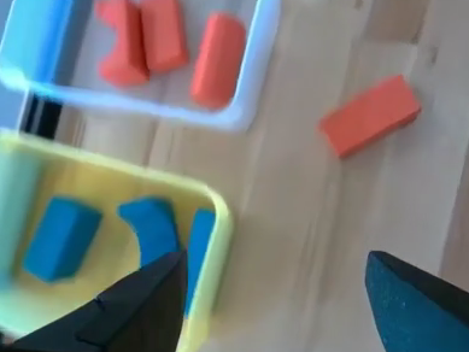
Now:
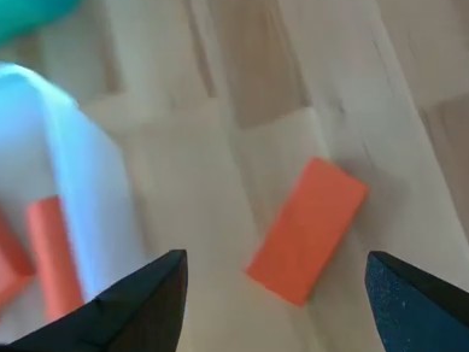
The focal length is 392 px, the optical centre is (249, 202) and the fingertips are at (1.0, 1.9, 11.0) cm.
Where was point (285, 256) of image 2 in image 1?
[347, 123]
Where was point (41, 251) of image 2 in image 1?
[204, 50]
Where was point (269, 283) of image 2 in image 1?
[329, 136]
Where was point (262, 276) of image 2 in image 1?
[327, 129]
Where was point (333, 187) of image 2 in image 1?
[400, 97]
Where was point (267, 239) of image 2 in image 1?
[342, 108]
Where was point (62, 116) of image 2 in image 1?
out of view
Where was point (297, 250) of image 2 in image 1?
[356, 123]
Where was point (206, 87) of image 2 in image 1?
out of view
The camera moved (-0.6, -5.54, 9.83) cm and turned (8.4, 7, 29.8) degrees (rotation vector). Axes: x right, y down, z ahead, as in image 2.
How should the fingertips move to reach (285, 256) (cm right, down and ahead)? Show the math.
In image 1: (347, 123)
Lens distortion: small
With the camera's turn undone = (347, 123) rotated by (-8.4, -7, -29.8) degrees = (262, 155)
Shift in y = 155 - 256 = -101 px
Pixels from centre = 155 - 202 = -47 px
Depth = (focal length * move down - pixels from centre * move ahead) / shift = (392 * (-5.54) - (-47) * 9.83) / (-101) = (-2171.68 - (-462.01)) / (-101) = -1709.67 / (-101) = 16.9 cm
Right of the camera = (x - centre x) * depth / focal length = (285 - 249) * 16.9 / 392 = 1.6 cm
Down from the camera = (y - centre y) * depth / focal length = (256 - 202) * 16.9 / 392 = 2.3 cm
From the fingertips = (right, down, depth) - fingertips = (1.6, 2.3, 16.9) - (1.0, 1.9, 11.0) = (0.6, 0.4, 5.9) cm
Would the fingertips close on that exact spot? no
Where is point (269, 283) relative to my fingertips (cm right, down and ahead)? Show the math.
In image 1: (329, 136)
Lens distortion: small
With the camera's turn undone = (329, 136) rotated by (-8.4, -7, -29.8) degrees = (254, 174)
Shift in y = 174 - 283 = -109 px
Pixels from centre = 174 - 202 = -28 px
Depth = (focal length * move down - pixels from centre * move ahead) / shift = (392 * (-5.54) - (-28) * 9.83) / (-109) = (-2171.68 - (-275.24)) / (-109) = -1896.44 / (-109) = 17.4 cm
Right of the camera = (x - centre x) * depth / focal length = (269 - 249) * 17.4 / 392 = 0.9 cm
Down from the camera = (y - centre y) * depth / focal length = (283 - 202) * 17.4 / 392 = 3.6 cm
From the fingertips = (right, down, depth) - fingertips = (0.9, 3.6, 17.4) - (1.0, 1.9, 11.0) = (-0.1, 1.7, 6.4) cm
Would the fingertips close on that exact spot? no
